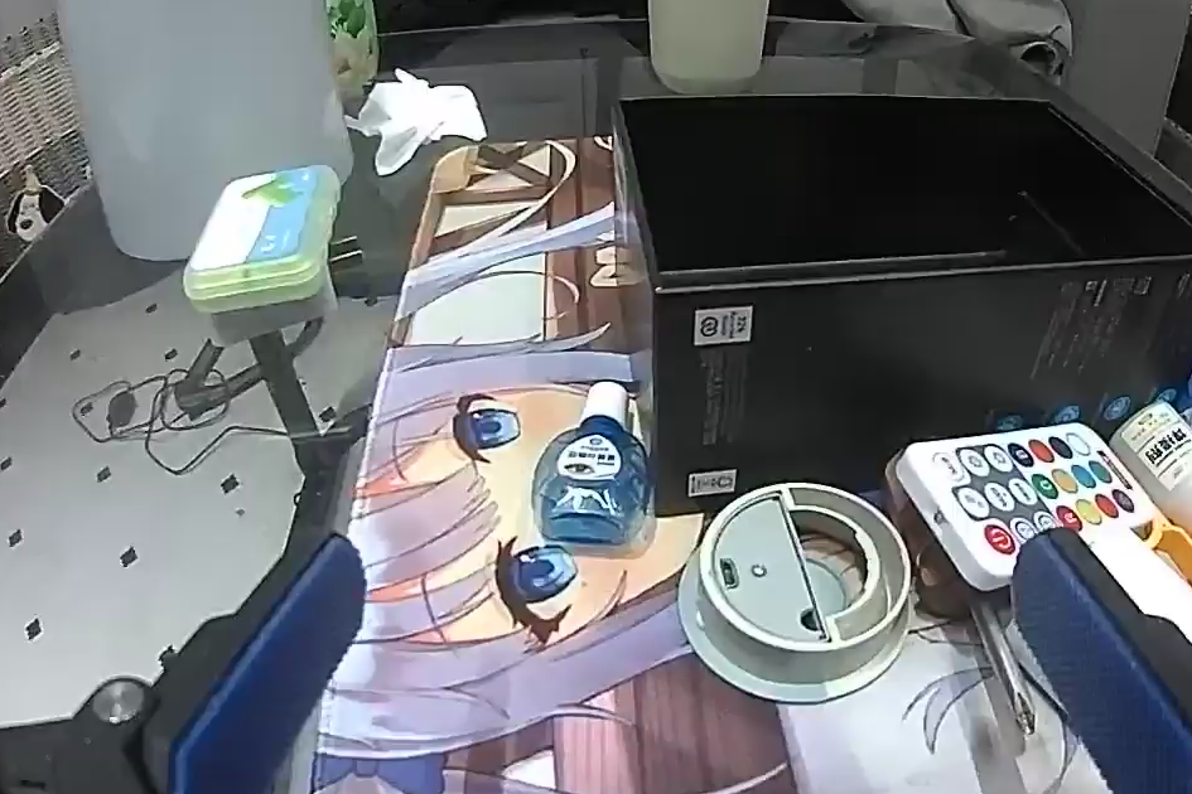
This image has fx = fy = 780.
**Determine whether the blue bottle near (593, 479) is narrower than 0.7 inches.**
no

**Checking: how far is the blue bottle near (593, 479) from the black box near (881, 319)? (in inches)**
3.2 inches

